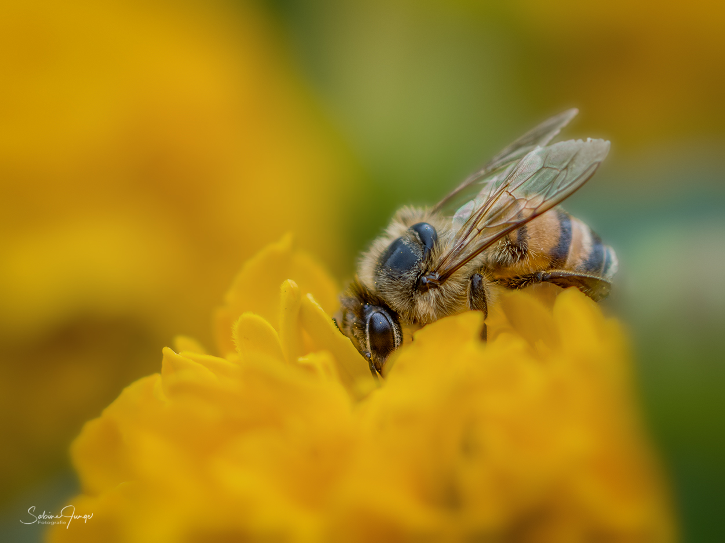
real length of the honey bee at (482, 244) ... 0.6 inches
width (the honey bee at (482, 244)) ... 0.2 inches
